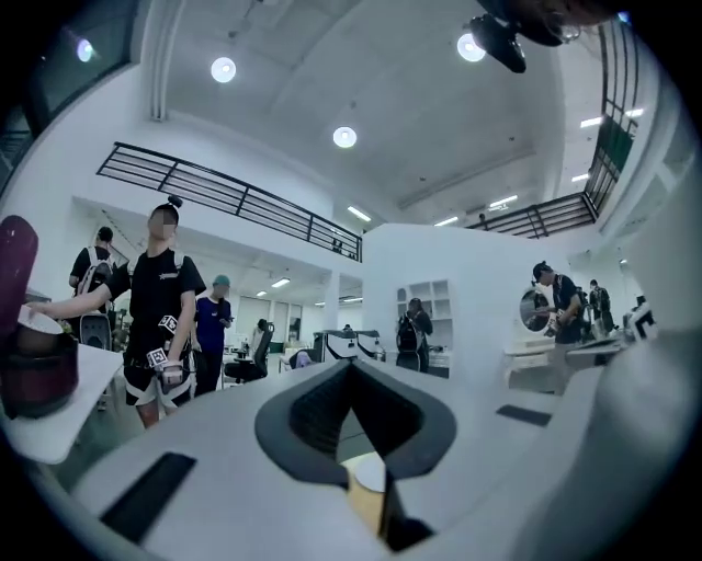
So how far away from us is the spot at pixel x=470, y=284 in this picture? Its depth is about 226.8 cm.
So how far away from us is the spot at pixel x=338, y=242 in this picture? Its depth is about 398.9 cm.
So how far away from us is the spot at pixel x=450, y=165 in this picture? Its depth is about 380.5 cm.
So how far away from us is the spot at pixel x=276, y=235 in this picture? Its depth is about 288.1 cm.
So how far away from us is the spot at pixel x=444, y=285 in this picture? Its depth is about 250.1 cm.
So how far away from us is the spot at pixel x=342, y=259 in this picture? Its depth is about 378.3 cm.
